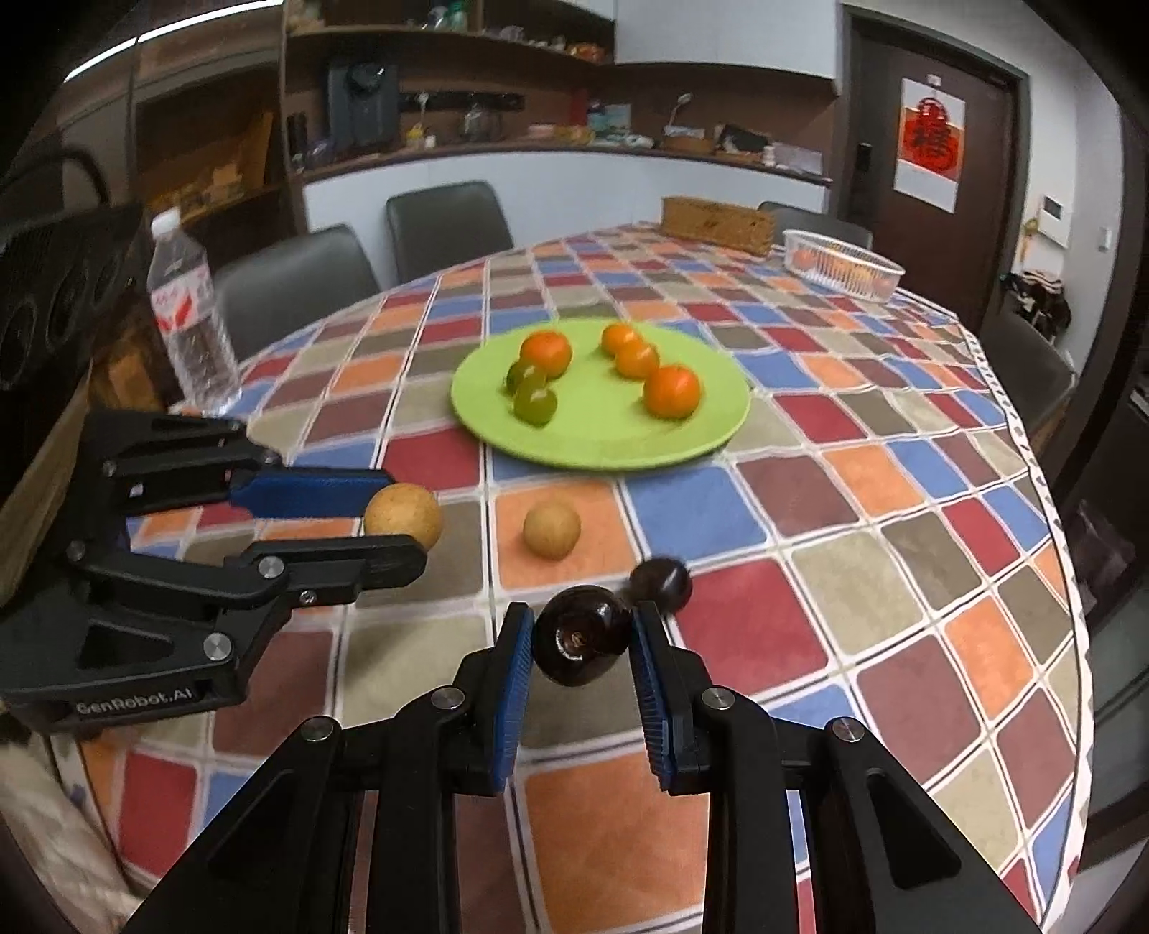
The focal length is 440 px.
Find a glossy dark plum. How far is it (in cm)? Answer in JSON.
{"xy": [580, 636], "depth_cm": 10.9}
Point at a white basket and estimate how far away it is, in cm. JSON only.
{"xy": [852, 270], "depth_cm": 61.0}
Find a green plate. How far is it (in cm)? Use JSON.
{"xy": [600, 426], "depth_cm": 29.2}
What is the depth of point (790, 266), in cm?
72.2
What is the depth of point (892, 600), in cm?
19.3
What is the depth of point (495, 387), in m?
0.317
